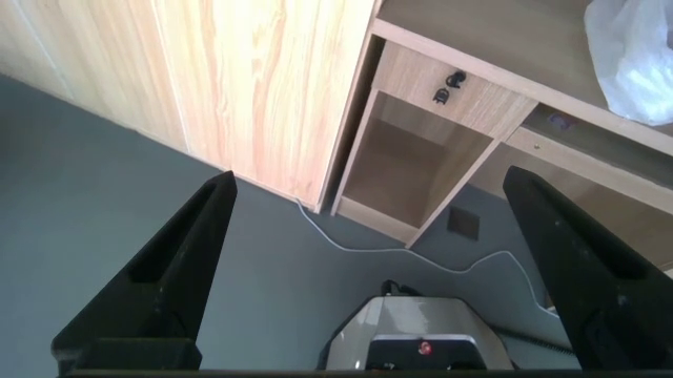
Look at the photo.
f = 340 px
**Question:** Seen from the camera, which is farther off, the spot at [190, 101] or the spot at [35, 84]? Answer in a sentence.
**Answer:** The more distant is the spot at [35, 84].

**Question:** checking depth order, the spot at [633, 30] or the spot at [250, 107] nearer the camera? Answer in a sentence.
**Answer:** The nearer one is the spot at [633, 30].

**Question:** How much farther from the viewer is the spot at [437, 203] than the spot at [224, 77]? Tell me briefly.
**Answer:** By about 0.16 m.

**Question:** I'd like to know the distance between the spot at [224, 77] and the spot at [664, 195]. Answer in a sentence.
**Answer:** The distance is about 0.95 m.

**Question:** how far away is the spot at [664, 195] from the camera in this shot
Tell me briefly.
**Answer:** Looks like 0.66 m.

